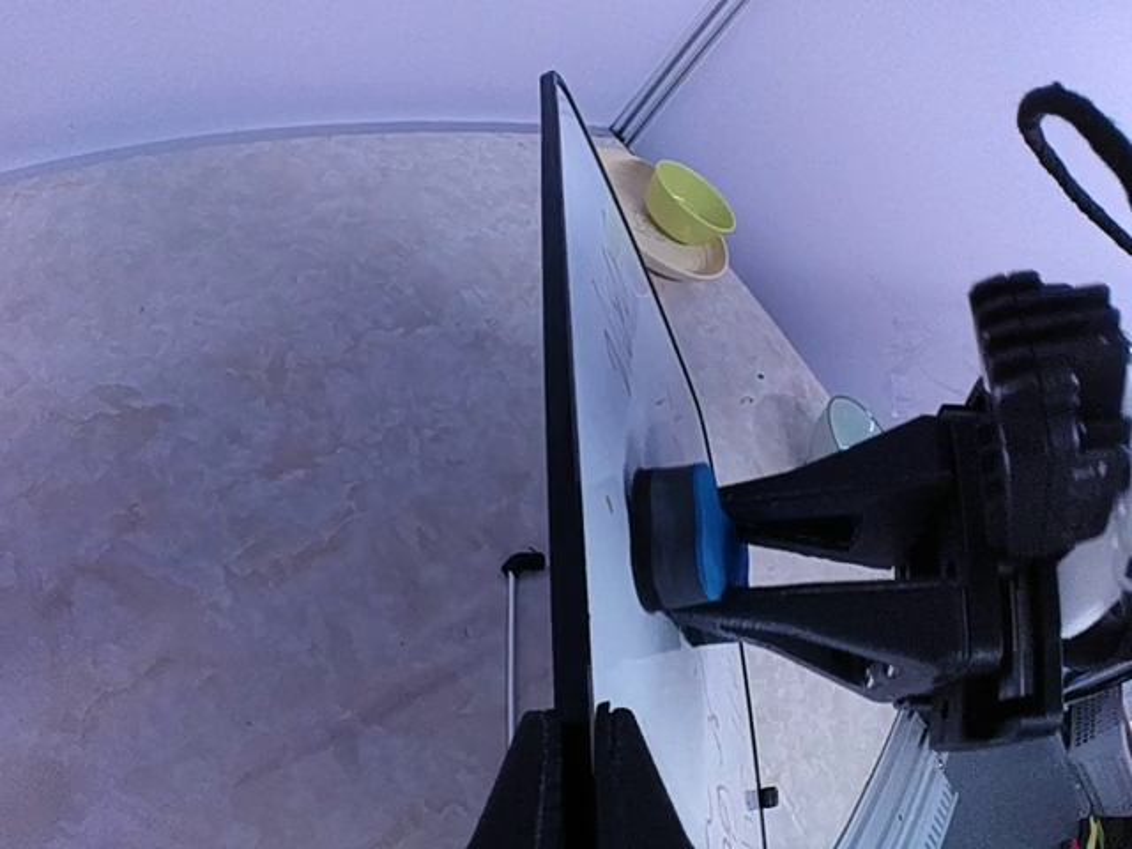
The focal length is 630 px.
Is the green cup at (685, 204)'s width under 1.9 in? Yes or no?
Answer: No.
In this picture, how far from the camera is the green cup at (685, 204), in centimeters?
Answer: That's 69.3 cm.
